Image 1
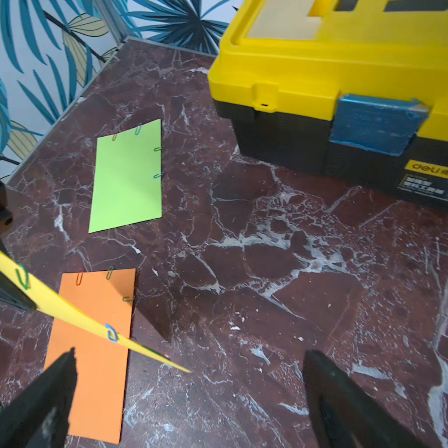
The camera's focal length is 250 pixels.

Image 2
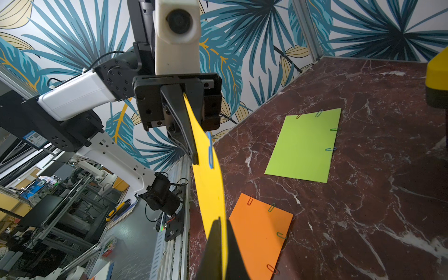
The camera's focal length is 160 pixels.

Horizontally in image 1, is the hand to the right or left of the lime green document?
right
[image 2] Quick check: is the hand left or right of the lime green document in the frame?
left
